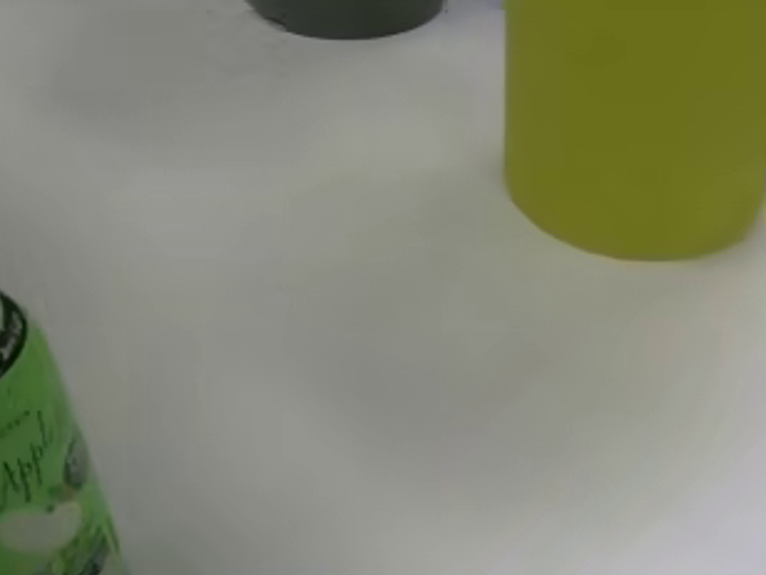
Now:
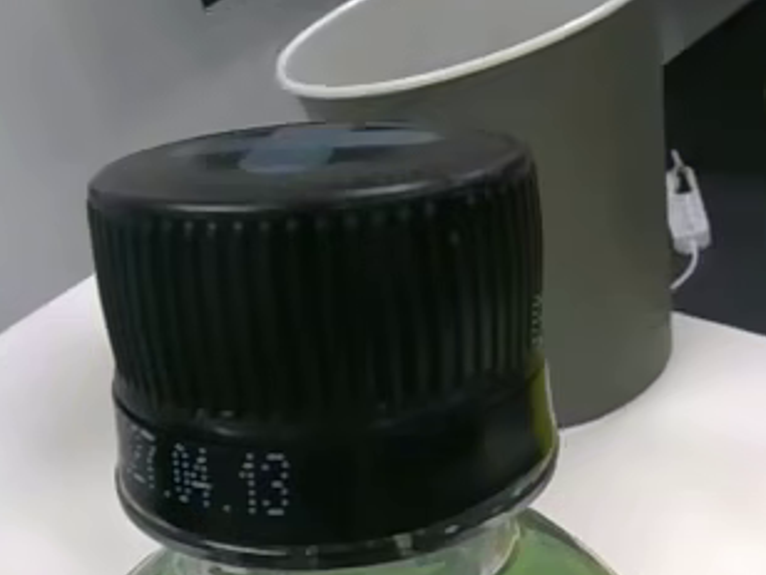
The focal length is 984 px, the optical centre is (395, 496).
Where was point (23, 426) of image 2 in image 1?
out of view
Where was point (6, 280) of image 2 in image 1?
out of view
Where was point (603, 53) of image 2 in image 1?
out of view
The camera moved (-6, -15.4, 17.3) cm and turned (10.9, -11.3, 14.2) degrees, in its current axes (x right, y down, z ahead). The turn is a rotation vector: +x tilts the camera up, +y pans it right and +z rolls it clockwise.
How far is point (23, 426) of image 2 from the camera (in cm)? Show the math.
Match in image 1: out of view, so can't triangulate
Estimated depth ≈ 81.0 cm
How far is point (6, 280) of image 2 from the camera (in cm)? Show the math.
Match in image 1: out of view, so can't triangulate
Estimated depth ≈ 178.8 cm
